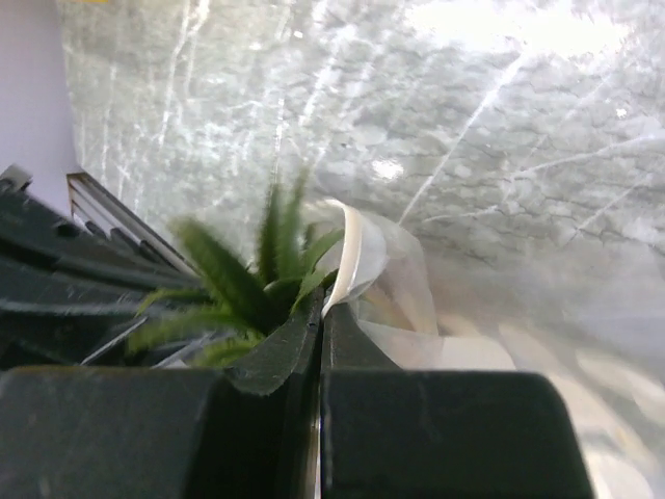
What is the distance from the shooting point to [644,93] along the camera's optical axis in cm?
16.0

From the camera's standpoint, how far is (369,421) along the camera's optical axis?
3.1cm

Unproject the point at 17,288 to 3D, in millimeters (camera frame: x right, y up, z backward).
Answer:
(-121, -15, -151)

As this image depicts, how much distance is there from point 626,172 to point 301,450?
0.580 ft

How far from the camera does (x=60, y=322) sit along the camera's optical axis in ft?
0.549

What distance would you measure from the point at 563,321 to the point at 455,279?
6.0cm

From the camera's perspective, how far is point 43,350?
16.5cm

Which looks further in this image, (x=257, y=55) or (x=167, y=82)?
(x=167, y=82)

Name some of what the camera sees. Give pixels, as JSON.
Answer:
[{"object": "blurry zip-top bag", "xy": [404, 286]}]

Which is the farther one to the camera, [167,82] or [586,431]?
[167,82]

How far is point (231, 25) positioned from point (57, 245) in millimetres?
239

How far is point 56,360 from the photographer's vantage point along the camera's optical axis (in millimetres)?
168

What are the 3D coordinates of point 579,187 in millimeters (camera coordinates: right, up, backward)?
(109, 27, -184)

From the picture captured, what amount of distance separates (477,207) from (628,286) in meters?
0.078

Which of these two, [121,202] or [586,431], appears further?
[121,202]

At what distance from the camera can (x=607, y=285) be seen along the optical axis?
185mm

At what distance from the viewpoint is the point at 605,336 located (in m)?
0.190

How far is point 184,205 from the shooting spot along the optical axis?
1.464 feet
